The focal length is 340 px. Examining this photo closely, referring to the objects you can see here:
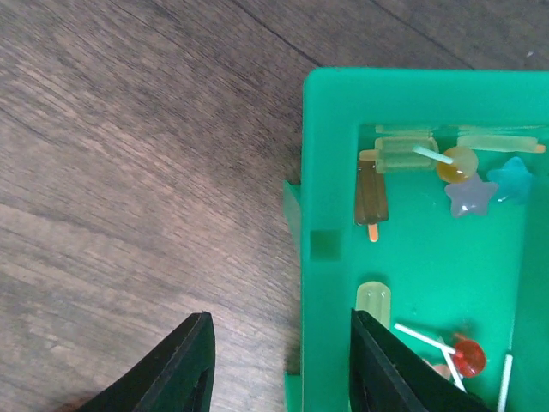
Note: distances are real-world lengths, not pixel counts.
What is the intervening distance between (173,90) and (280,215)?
6.9 cm

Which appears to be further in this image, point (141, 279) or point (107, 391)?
point (141, 279)

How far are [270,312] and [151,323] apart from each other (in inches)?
2.17

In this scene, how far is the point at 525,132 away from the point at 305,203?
0.113m

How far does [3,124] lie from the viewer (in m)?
0.137

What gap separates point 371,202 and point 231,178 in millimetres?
60

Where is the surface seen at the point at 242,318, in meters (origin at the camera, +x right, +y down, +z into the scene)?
(-0.017, 0.050, 0.155)

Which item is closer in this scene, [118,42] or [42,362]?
[118,42]

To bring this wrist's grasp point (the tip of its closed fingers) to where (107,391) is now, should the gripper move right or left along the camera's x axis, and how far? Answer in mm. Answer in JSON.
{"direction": "left", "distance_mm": 28}

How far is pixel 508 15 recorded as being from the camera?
0.453ft

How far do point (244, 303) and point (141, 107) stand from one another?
0.314 feet

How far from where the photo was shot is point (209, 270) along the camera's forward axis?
151 mm

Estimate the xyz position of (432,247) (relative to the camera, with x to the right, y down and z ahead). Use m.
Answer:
(0.070, 0.017, 0.151)

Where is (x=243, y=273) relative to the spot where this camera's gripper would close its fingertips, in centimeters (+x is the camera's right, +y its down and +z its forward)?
(-1.6, -0.6, 5.7)

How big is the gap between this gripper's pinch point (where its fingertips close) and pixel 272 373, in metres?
0.079

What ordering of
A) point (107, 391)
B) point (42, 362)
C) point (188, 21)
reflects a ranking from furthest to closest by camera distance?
point (42, 362), point (188, 21), point (107, 391)

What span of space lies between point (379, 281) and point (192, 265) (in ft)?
0.278

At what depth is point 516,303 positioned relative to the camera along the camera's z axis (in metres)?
0.156

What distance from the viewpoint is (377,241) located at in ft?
0.488

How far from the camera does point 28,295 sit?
150 millimetres

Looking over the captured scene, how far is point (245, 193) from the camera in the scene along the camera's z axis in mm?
146

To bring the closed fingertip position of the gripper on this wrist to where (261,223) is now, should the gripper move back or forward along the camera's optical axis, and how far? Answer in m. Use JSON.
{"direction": "forward", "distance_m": 0.053}

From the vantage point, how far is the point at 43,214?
144 millimetres

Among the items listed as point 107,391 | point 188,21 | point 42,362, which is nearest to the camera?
point 107,391

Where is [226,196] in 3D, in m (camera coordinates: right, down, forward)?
(-0.022, -0.006, 0.146)

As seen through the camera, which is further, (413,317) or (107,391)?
(413,317)

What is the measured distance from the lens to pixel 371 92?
6.4cm
